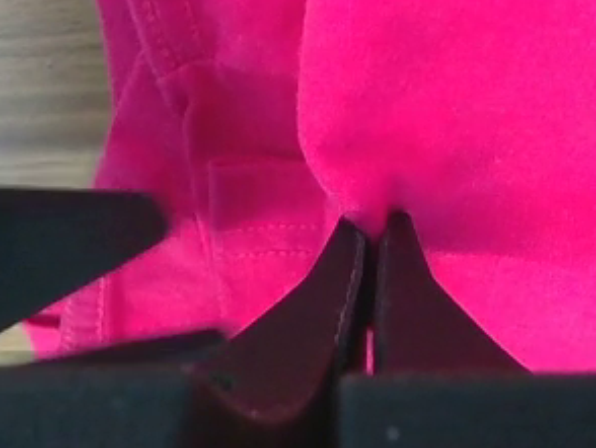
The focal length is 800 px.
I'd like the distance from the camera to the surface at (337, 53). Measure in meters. ~0.130 m
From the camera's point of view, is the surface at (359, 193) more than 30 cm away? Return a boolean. false
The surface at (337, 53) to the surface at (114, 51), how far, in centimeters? ~6.4 cm
